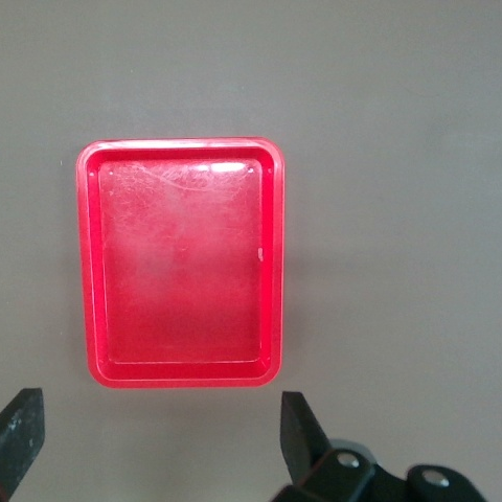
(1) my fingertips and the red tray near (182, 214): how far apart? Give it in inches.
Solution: 15.9 inches
